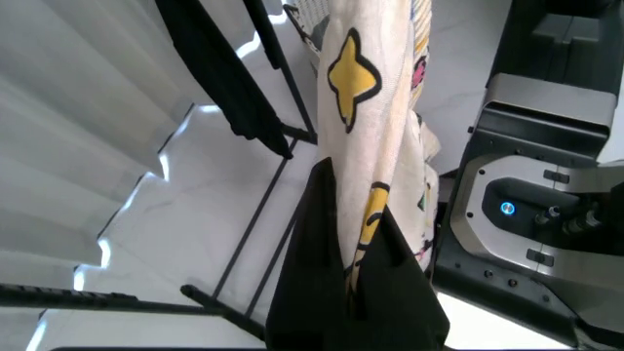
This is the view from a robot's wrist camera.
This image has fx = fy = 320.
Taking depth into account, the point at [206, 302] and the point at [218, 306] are 5 cm apart.
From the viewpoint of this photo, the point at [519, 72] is 44 cm away.
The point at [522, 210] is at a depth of 40 cm.
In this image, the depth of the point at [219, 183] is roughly 132 cm.
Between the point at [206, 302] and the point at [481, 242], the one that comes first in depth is the point at [481, 242].
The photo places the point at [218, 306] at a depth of 109 cm.
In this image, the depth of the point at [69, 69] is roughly 102 cm.
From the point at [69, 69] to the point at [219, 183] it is 63 cm.
